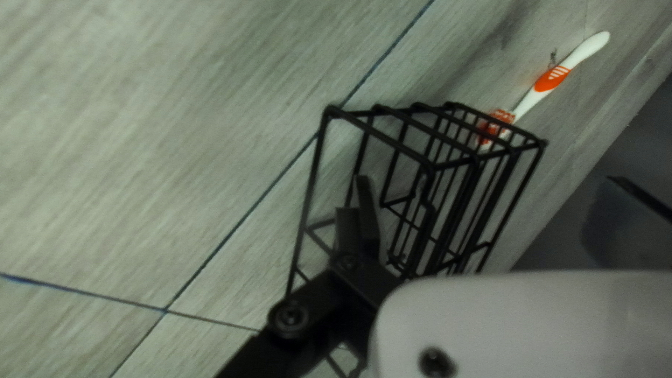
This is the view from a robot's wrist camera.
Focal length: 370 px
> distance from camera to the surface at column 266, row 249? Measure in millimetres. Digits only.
185
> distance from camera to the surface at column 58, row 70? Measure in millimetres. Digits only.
99
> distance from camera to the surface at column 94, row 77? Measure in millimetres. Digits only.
105
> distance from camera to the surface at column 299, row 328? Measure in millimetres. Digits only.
94
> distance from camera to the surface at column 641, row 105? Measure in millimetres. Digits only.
536
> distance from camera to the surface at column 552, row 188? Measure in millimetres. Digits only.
457
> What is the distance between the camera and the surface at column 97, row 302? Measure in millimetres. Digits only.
141
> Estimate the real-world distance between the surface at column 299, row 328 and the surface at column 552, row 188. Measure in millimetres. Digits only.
457
